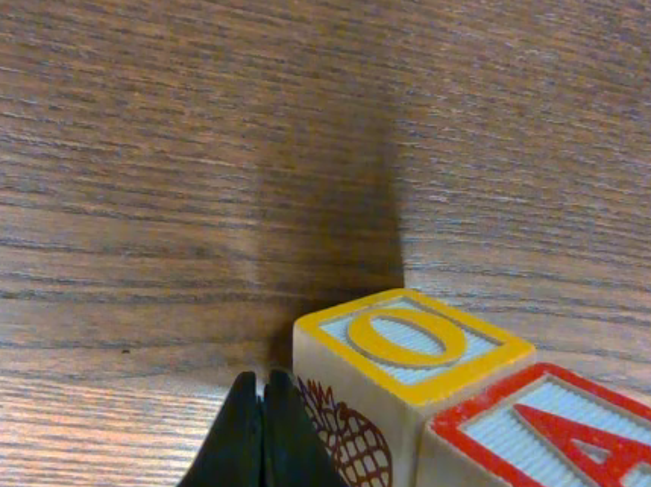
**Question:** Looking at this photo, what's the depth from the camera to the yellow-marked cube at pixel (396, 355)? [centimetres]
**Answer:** 8 centimetres

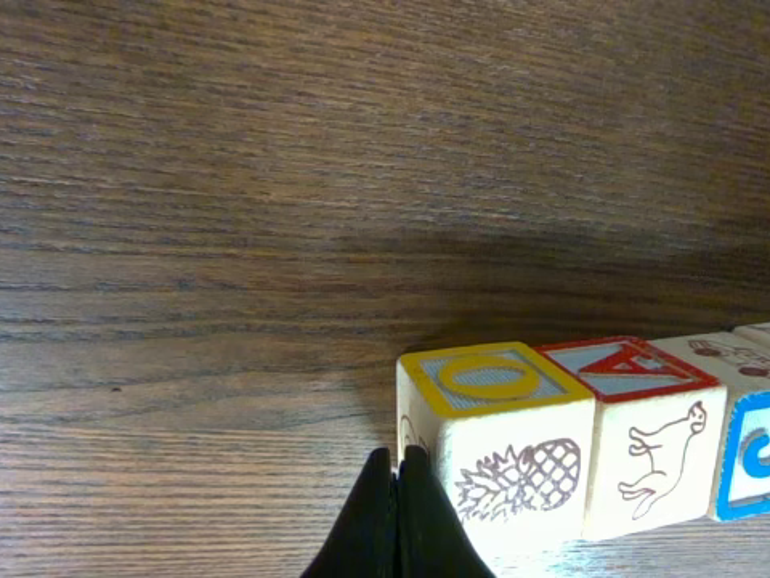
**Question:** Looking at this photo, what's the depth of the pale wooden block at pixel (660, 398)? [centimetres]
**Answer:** 10 centimetres

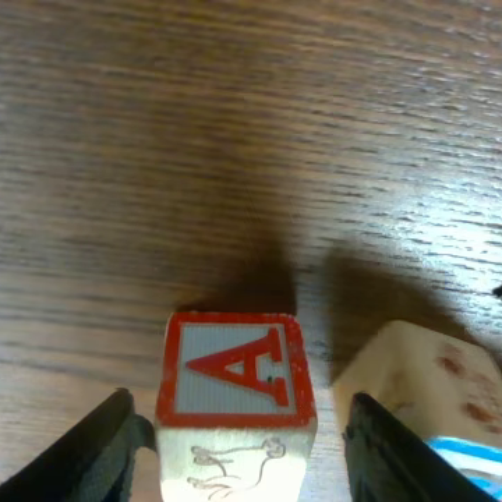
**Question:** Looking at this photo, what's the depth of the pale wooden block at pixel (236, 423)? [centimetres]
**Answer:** 8 centimetres

